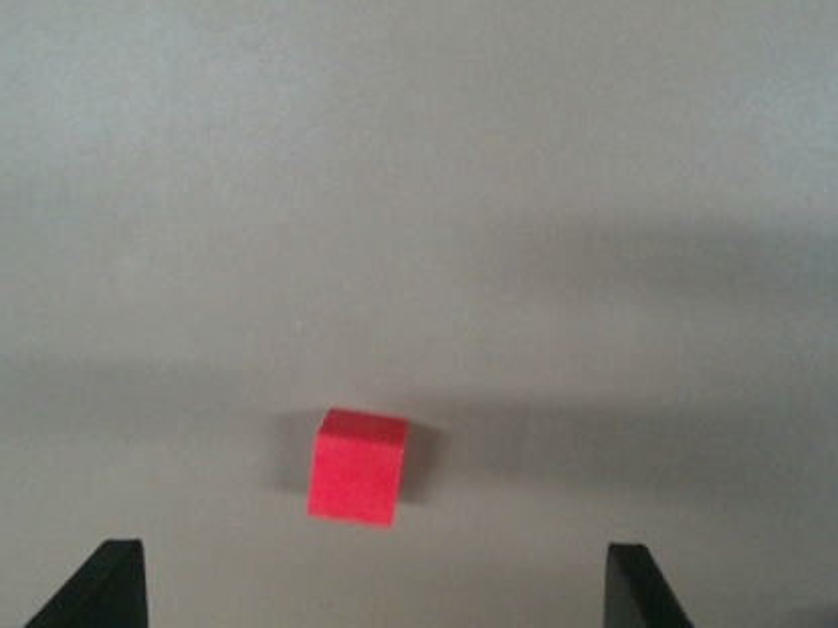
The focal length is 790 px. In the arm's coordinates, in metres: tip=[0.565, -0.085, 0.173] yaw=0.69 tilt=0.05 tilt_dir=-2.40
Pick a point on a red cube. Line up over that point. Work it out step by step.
Red cube: pixel (358, 467)
Where the gripper would land: (424, 403)
Gap right in the image ≈ -0.025 m
Gap up in the image ≈ -0.019 m
Image right, in the arm's axes = (cos(yaw), sin(yaw)) = (cos(0.69), sin(0.69)) = (0.771, 0.637)
Image up, in the arm's axes = (-sin(yaw), cos(yaw)) = (-0.637, 0.771)
Move = gap right × image right + gap up × image up = -0.025 × (0.771, 0.637) + (-0.019) × (-0.637, 0.771) = (-0.007, -0.031) m
Target = tip + move = (0.565, -0.085) + (-0.007, -0.031) = (0.558, -0.116) m
Length of the move = √((-0.007)² + (-0.031)²) = 0.032 m
Lined up before the move (within 0.02 m)? 0.032 ≥ 0.02, so no
